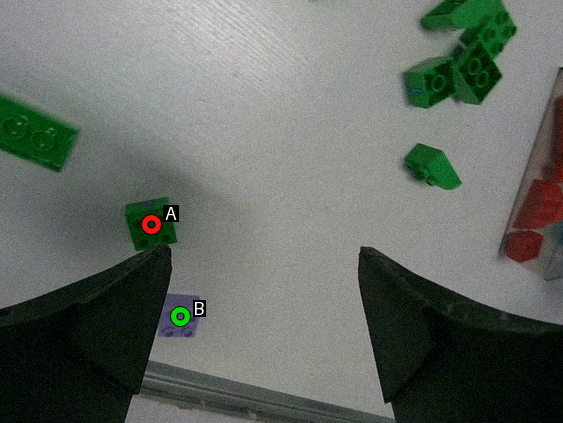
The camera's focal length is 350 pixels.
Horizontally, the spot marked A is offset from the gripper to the left.
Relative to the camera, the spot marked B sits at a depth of 0.293 m.
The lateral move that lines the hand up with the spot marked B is 0.075 m left.
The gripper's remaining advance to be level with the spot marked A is 0.072 m.
